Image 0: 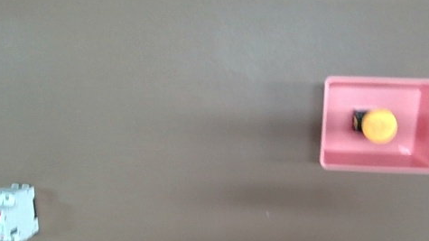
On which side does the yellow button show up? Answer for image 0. right
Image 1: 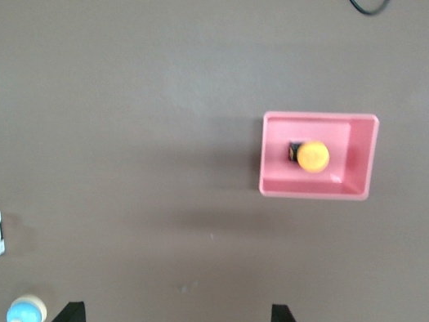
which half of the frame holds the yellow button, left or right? right
